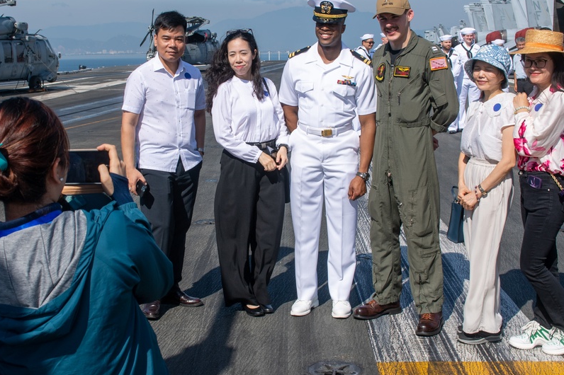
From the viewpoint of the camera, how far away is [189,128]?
485cm

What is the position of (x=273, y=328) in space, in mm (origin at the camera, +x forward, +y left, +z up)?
(4623, 62, -988)

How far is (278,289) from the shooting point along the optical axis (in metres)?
5.41

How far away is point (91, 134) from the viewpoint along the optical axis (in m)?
15.9

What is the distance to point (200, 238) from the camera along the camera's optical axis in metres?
7.00

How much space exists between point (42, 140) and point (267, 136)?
3036 mm

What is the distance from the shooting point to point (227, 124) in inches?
187

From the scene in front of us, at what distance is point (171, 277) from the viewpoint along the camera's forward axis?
207cm

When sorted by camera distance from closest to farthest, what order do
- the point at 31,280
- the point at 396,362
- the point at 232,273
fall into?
the point at 31,280
the point at 396,362
the point at 232,273

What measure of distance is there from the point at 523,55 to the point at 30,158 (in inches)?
124

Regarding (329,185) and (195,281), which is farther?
(195,281)

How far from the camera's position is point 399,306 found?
485 cm

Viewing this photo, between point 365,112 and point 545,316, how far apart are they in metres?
1.77

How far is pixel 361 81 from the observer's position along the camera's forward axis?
175 inches

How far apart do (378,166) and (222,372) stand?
5.66 ft

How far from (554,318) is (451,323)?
725 millimetres

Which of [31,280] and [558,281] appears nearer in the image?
[31,280]

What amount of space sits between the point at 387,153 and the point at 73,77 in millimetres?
42196

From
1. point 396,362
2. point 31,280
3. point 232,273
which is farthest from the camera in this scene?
point 232,273

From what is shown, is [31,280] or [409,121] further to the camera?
[409,121]

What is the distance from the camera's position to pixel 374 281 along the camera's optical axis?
4.80 meters

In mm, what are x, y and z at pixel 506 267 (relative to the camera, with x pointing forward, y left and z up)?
(5881, -1992, -706)

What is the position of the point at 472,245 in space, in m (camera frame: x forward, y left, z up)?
(4.25, -1.22, -0.37)
